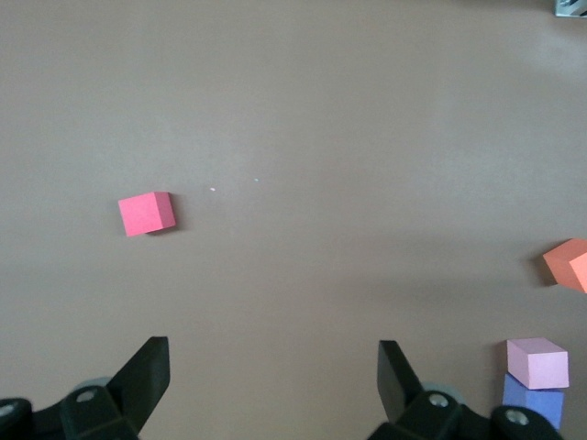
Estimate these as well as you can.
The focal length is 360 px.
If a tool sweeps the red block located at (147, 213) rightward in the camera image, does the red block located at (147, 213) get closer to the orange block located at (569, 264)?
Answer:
yes
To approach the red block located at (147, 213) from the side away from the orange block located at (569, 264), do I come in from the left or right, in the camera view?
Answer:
left
